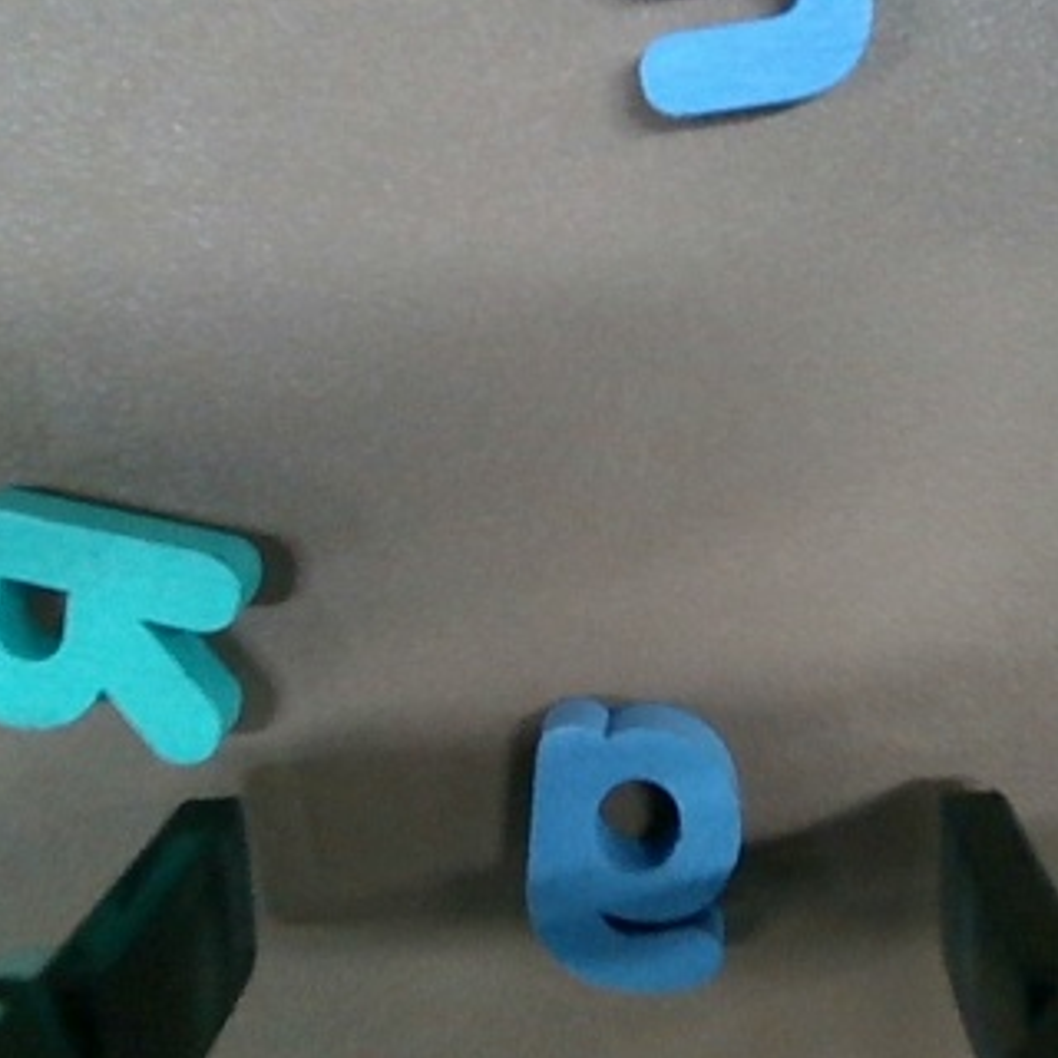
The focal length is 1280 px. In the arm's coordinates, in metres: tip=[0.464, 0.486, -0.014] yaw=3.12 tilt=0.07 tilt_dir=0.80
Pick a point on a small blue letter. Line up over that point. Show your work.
Small blue letter: pixel (619, 904)
Going straight down, the gripper lands at: (597, 821)
Offset right in the image ≈ 0.004 m
Offset up in the image ≈ -0.001 m
Image right, in the arm's axes = (cos(yaw), sin(yaw)) = (cos(3.12), sin(3.12)) = (-1.000, 0.022)
Image up, in the arm's axes = (-sin(yaw), cos(yaw)) = (-0.022, -1.000)
Move = offset right × image right + offset up × image up = 0.004 × (-1.000, 0.022) + (-0.001) × (-0.022, -1.000) = (-0.004, 0.001) m
Target = tip + move = (0.464, 0.486) + (-0.004, 0.001) = (0.460, 0.487) m
Length of the move = √((-0.004)² + 0.001²) = 0.004 m
Lined up to begin with (within 0.02 m)? 0.004 < 0.02, so yes
